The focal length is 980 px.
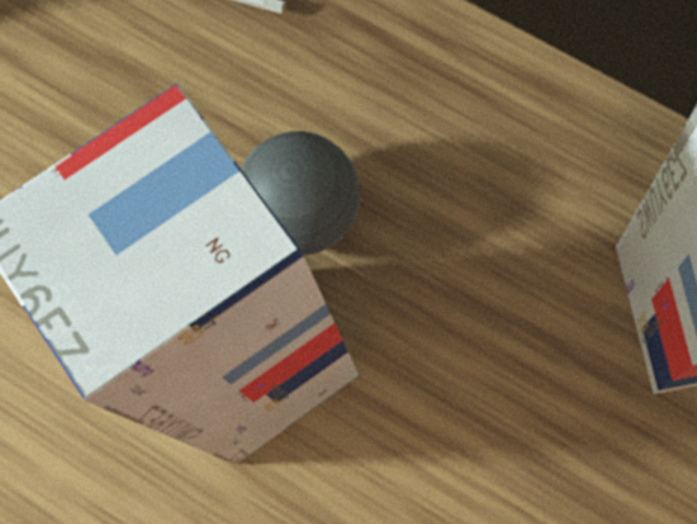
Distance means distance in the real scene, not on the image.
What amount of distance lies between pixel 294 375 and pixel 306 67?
0.19 metres

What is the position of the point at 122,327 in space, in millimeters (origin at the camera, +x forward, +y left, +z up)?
(267, 61, -18)

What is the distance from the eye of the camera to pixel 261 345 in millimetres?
320

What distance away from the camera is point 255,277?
267mm

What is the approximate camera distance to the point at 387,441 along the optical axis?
44.6 cm

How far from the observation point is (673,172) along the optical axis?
0.35 metres

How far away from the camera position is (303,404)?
432 mm

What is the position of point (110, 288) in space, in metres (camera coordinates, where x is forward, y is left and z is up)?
(0.270, 0.065, -0.007)

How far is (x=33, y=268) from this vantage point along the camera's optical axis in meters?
0.27

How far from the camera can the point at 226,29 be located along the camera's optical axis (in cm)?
51.5

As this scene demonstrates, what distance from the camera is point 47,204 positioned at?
0.28 metres

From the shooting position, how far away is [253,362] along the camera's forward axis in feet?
1.08

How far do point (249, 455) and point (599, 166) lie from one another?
0.716 feet

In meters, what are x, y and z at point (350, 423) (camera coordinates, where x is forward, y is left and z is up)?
(0.450, -0.001, -0.075)
